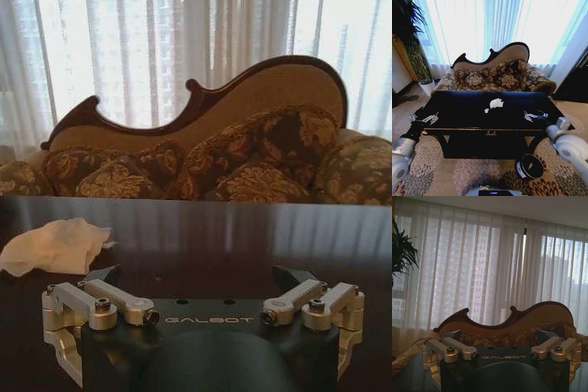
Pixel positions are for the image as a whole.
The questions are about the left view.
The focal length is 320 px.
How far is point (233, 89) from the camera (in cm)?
166.9
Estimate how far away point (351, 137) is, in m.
1.460
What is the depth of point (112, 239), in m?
0.473
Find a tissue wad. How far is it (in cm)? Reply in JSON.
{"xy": [52, 246], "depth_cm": 41.4}
